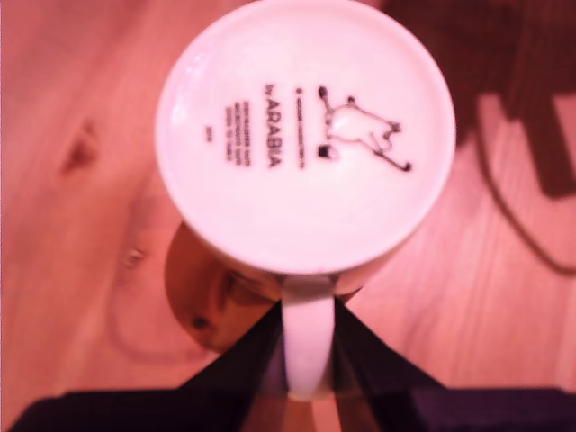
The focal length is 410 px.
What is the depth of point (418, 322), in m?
0.176
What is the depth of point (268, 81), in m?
0.100
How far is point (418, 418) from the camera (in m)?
0.053
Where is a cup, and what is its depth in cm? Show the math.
Position in the image: (307, 128)
Edges: (207, 245), (450, 98)
Apparent span = √((450 - 207)² + (245 - 98)²) = 284 px
Actual span ≈ 6.7 cm
Depth = focal length · actual span / apparent span = 410 · 6.7 / 284 = 9.7 cm
